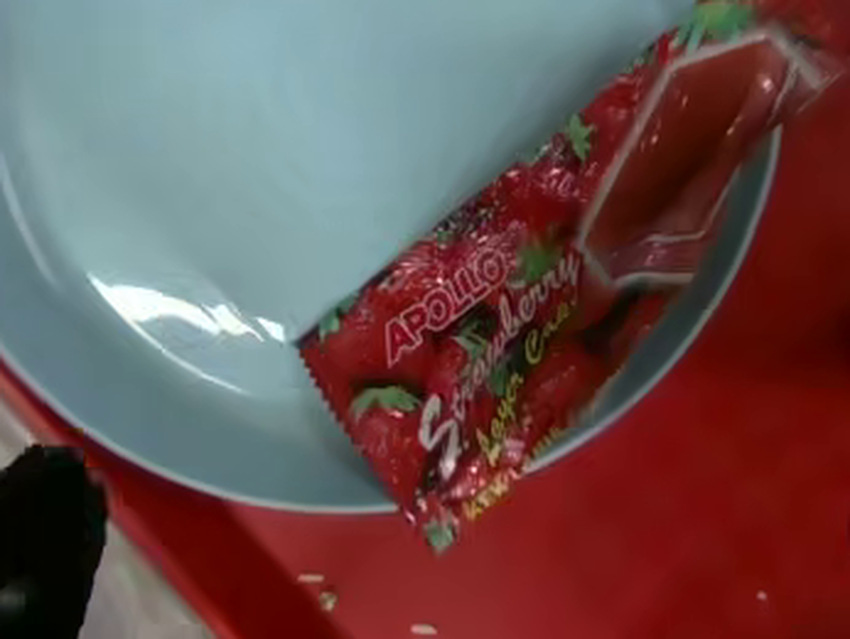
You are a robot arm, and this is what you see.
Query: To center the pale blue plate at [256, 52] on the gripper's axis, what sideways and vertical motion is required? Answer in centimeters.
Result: It's 5.2 centimeters left and 2.1 centimeters up.
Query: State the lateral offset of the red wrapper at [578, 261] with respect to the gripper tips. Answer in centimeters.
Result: 2.2 centimeters right, approximately.
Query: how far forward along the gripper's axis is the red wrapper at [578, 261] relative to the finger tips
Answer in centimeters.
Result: Approximately 7.6 centimeters.
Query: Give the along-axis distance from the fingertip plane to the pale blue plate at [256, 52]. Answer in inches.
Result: 4.6 inches in the pointing direction.
